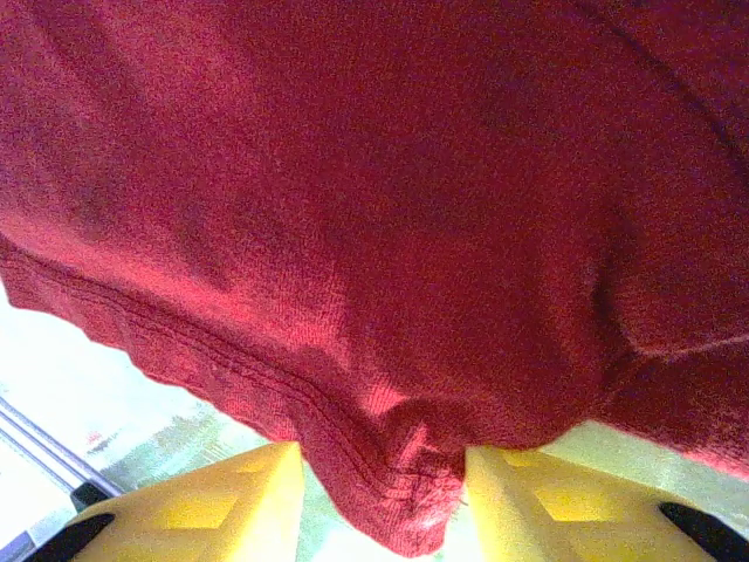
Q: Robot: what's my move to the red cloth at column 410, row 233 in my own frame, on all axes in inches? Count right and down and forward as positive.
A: [0.1, -1.9, 0.1]
